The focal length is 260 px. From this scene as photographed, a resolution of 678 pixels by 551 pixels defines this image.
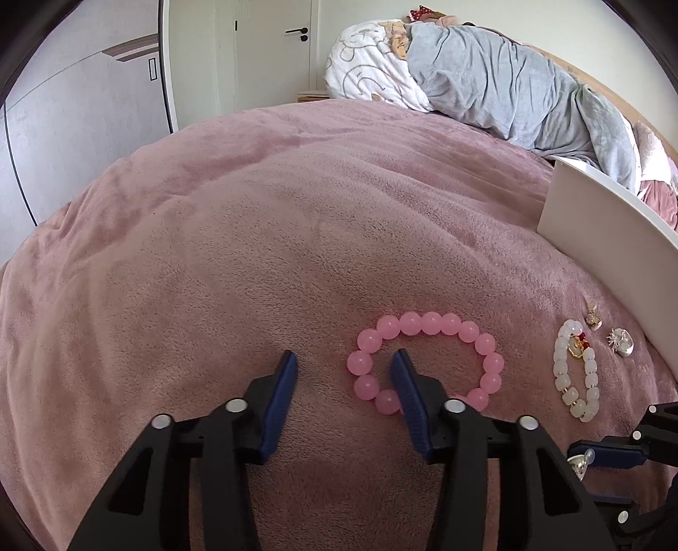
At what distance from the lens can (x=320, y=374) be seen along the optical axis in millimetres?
108

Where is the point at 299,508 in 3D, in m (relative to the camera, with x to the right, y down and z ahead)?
(-0.015, 0.078, 0.069)

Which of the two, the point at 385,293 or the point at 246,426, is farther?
the point at 385,293

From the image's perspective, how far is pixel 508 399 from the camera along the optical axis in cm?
10.4

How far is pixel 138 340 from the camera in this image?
0.102 m

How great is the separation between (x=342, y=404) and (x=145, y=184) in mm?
262

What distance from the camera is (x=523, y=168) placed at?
0.412m

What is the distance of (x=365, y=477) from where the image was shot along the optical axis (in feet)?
0.264

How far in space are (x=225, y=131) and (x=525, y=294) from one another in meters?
0.377

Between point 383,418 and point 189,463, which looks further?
point 383,418

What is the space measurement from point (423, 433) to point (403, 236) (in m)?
0.136

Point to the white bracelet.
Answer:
[577,371]

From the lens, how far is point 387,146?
321 mm

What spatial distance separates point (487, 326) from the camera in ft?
0.438

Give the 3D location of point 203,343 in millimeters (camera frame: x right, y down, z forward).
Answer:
(-64, 24, 108)

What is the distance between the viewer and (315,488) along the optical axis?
2.99 inches

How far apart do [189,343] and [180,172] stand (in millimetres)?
194

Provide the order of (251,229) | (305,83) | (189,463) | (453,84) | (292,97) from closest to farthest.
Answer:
1. (189,463)
2. (251,229)
3. (453,84)
4. (305,83)
5. (292,97)
